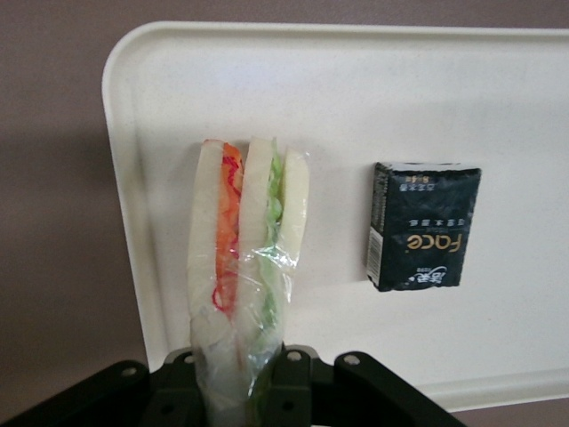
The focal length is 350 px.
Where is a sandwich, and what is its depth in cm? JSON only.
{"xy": [255, 231], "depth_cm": 12.6}
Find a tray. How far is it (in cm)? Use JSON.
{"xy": [400, 98], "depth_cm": 19.5}
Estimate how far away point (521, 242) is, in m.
0.235
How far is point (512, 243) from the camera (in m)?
0.234
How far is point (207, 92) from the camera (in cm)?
18.2
